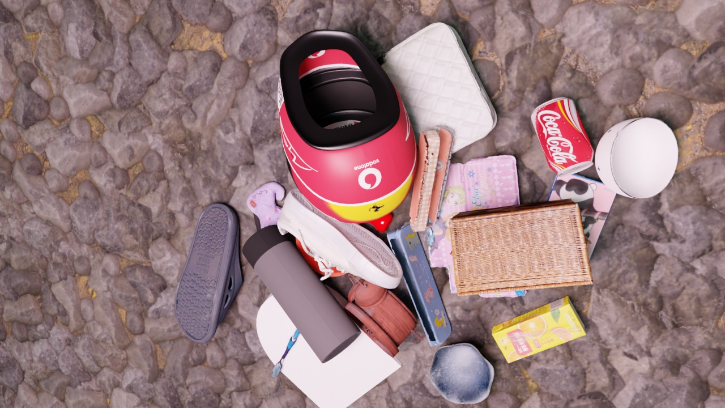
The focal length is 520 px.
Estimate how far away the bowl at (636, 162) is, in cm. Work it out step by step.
Edges: (594, 157), (678, 157)
Physical span across the view ≈ 12.0 cm
Span in the image = 678 − 594 = 84 px
Depth = focal length × physical span ÷ span in the image = 520 × 12.0 ÷ 84 = 74.3 cm
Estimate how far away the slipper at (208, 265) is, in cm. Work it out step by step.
Edges: (233, 209), (192, 340)
Physical span across the view ≈ 26.9 cm
Span in the image = √((233 − 192)² + (340 − 209)²) = 137 px
Depth = focal length × physical span ÷ span in the image = 520 × 26.9 ÷ 137 = 102.1 cm
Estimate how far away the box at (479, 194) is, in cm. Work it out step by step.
Edges: (473, 159), (482, 297)
Physical span across the view ≈ 22.9 cm
Span in the image = √((482 − 473)² + (297 − 159)²) = 138 px
Depth = focal length × physical span ÷ span in the image = 520 × 22.9 ÷ 138 = 86.3 cm
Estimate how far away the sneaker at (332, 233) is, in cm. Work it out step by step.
Edges: (279, 217), (398, 285)
Physical span across the view ≈ 22.9 cm
Span in the image = √((398 − 279)² + (285 − 217)²) = 137 px
Depth = focal length × physical span ÷ span in the image = 520 × 22.9 ÷ 137 = 86.9 cm
